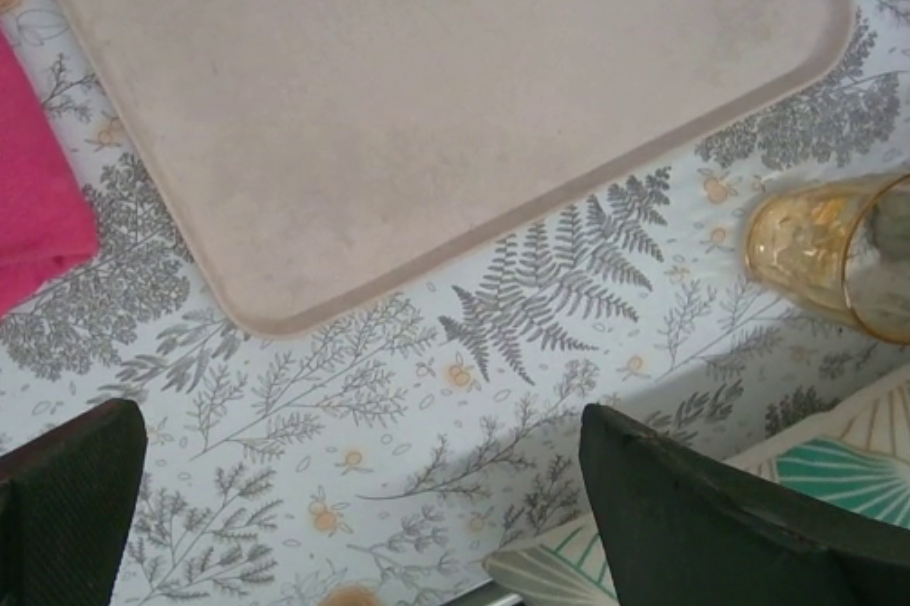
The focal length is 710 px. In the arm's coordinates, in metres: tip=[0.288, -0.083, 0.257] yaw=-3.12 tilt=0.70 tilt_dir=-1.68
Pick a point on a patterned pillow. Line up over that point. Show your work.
Patterned pillow: at (863, 456)
Going straight down, the gripper lands at: (316, 281)
Error right in the picture ≈ 0.269 m
Error up in the picture ≈ -0.084 m
Picture right, in the arm's axes = (cos(yaw), sin(yaw)) = (cos(-3.12), sin(-3.12)) = (-1.000, -0.022)
Picture up, in the arm's axes = (-sin(yaw), cos(yaw)) = (0.022, -1.000)
Move = error right × picture right + error up × picture up = 0.269 × (-1.000, -0.022) + (-0.084) × (0.022, -1.000) = (-0.271, 0.078) m
New position = tip + move = (0.288, -0.083) + (-0.271, 0.078) = (0.017, -0.005) m
Distance to move = √((-0.271)² + 0.078²) = 0.282 m
Lined up before the move (within 0.02 m)? 0.282 ≥ 0.02, so no
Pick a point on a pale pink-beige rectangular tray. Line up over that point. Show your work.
Pale pink-beige rectangular tray: at (362, 82)
Going straight down, the gripper lands at: (316, 281)
Error right in the picture ≈ 0.025 m
Error up in the picture ≈ 0.104 m
Picture right, in the arm's axes = (cos(yaw), sin(yaw)) = (cos(-3.12), sin(-3.12)) = (-1.000, -0.022)
Picture up, in the arm's axes = (-sin(yaw), cos(yaw)) = (0.022, -1.000)
Move = error right × picture right + error up × picture up = 0.025 × (-1.000, -0.022) + 0.104 × (0.022, -1.000) = (-0.023, -0.105) m
New position = tip + move = (0.288, -0.083) + (-0.023, -0.105) = (0.265, -0.188) m
Distance to move = √((-0.023)² + (-0.105)²) = 0.107 m
Lined up before the move (within 0.02 m)? 0.107 ≥ 0.02, so no
